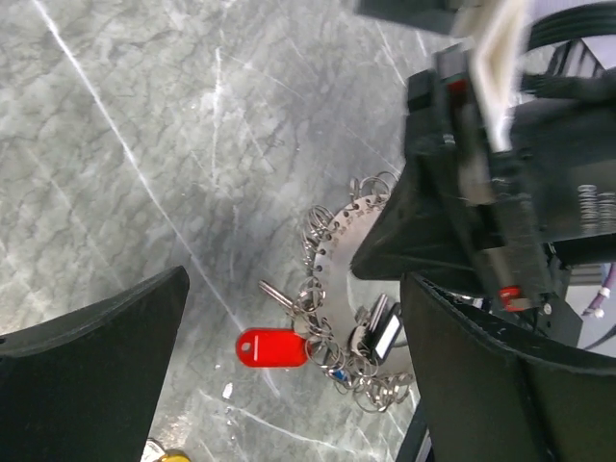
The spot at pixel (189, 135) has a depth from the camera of 0.23 m.
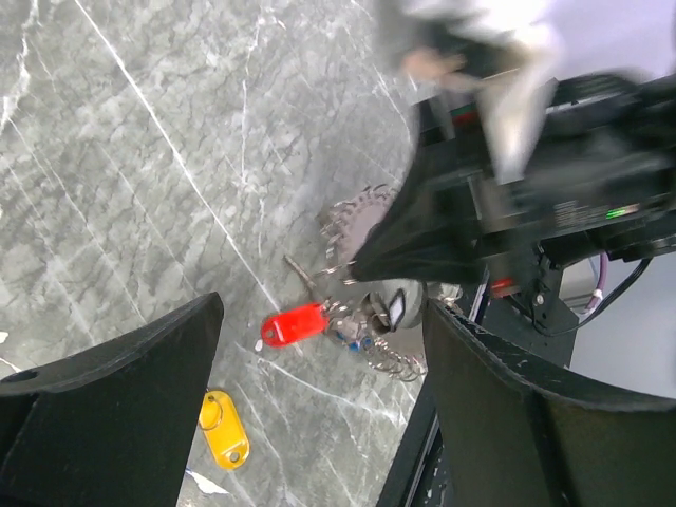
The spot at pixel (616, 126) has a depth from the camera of 0.17 m.
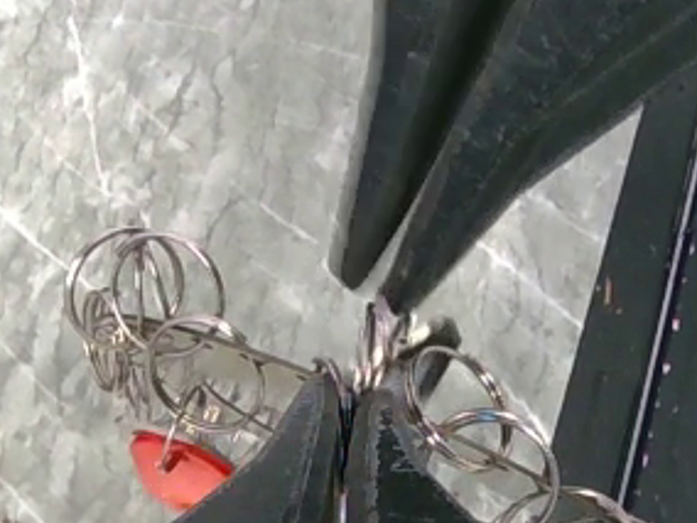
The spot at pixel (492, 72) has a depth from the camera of 0.13 m.
